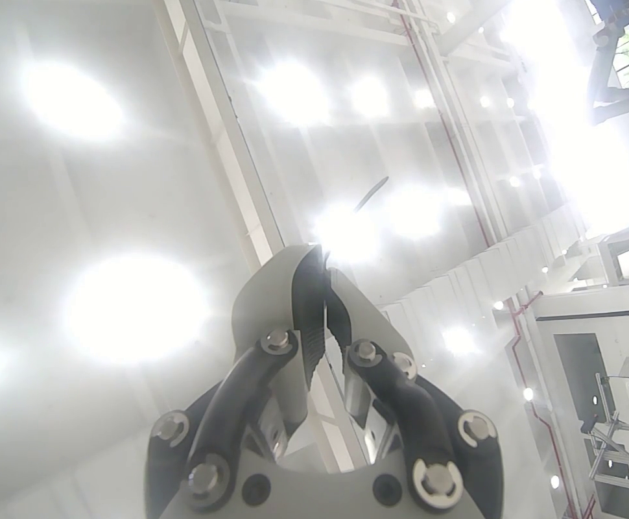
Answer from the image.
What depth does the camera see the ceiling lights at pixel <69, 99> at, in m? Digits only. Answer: 4.50
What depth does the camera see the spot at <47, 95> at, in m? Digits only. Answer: 4.36
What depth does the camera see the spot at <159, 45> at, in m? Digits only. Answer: 5.16
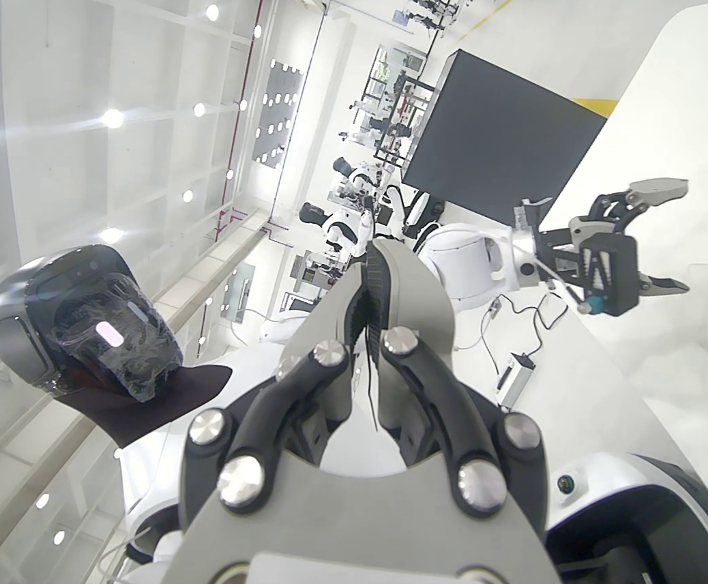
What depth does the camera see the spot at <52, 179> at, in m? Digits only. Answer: 3.47
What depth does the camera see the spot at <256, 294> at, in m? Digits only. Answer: 6.95
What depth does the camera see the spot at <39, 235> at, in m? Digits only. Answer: 3.56
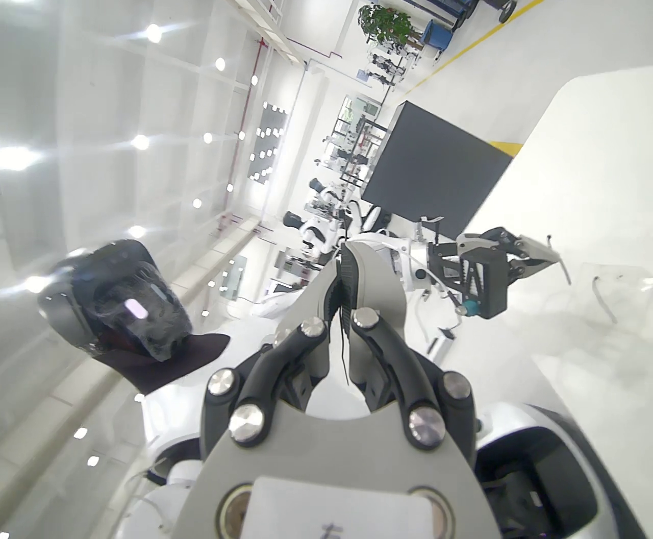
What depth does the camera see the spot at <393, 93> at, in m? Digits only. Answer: 5.52
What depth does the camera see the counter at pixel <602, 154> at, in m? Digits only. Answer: 0.48
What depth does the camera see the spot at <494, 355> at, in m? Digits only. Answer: 1.29
